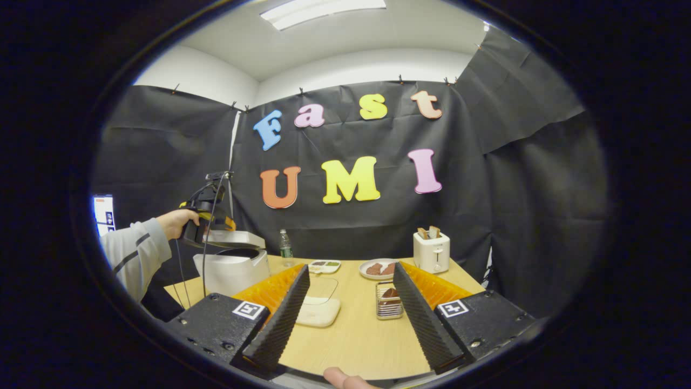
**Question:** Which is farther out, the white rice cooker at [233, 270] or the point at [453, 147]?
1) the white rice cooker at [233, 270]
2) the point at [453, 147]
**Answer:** 2)

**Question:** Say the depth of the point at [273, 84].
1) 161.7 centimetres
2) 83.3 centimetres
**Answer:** 1)

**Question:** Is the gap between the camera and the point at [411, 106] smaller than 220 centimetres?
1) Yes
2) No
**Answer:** 1)

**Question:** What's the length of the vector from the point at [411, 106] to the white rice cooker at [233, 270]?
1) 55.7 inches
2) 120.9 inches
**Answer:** 1)

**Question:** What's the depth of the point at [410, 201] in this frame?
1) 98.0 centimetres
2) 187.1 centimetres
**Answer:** 1)

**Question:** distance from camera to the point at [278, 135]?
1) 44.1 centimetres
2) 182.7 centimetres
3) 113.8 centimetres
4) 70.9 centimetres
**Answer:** 3)

